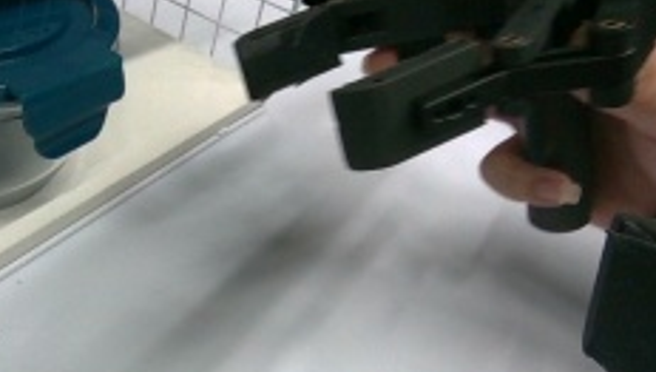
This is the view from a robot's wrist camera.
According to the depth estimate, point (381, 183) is 37.4 cm from the camera.
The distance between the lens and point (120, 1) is 45.6 cm.
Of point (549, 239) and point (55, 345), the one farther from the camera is point (549, 239).
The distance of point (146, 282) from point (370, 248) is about 12.1 cm.
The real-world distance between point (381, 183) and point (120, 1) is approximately 24.8 cm.
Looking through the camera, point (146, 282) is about 24.9 cm away.
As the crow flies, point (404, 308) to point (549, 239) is 13.3 cm.
